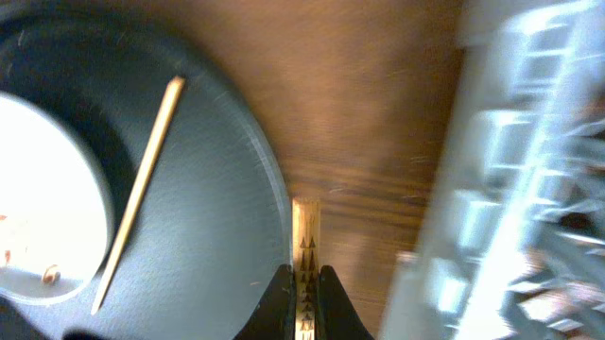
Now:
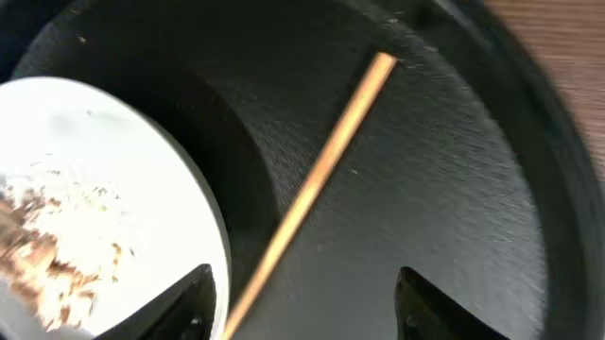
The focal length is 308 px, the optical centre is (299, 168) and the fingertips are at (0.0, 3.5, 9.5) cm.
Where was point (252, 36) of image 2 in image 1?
[108, 68]
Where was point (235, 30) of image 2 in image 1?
[99, 65]
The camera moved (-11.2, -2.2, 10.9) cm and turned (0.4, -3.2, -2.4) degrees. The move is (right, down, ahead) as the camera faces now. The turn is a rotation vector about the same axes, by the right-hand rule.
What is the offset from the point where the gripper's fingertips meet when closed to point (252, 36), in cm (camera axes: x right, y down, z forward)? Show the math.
Match in image 1: (108, 68)
Lens distortion: small
With the camera's turn undone = (108, 68) rotated by (-0.4, 3.2, 2.4) degrees = (136, 66)
Shift in x = 136 - 252 = -116 px
Pixels from centre = 136 - 299 = -163 px
Depth = (focal length * move right - pixels from centre * move ahead) / shift = (308 * (-11.2) - (-163) * 10.9) / (-116) = (-3449.6 - (-1776.7)) / (-116) = -1672.9 / (-116) = 14.4 cm
Right of the camera = (x - centre x) * depth / focal length = (252 - 299) * 14.4 / 308 = -2.2 cm
Down from the camera = (y - centre y) * depth / focal length = (36 - 168) * 14.4 / 308 = -6.2 cm
Offset = (right, down, depth) - fingertips = (-2.2, -6.2, 14.4) - (0.0, 3.5, 9.5) = (-2.2, -9.7, 4.9) cm
Between the fingers? no
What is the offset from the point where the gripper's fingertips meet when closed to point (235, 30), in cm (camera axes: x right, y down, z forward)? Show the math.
Match in image 1: (99, 65)
Lens distortion: small
With the camera's turn undone = (99, 65) rotated by (-0.4, 3.2, 2.4) degrees = (127, 63)
Shift in x = 127 - 235 = -108 px
Pixels from centre = 127 - 299 = -172 px
Depth = (focal length * move right - pixels from centre * move ahead) / shift = (308 * (-11.2) - (-172) * 10.9) / (-108) = (-3449.6 - (-1874.8)) / (-108) = -1574.8 / (-108) = 14.6 cm
Right of the camera = (x - centre x) * depth / focal length = (235 - 299) * 14.6 / 308 = -3.0 cm
Down from the camera = (y - centre y) * depth / focal length = (30 - 168) * 14.6 / 308 = -6.5 cm
Offset = (right, down, depth) - fingertips = (-3.0, -6.5, 14.6) - (0.0, 3.5, 9.5) = (-3.0, -10.0, 5.1) cm
Between the fingers? no
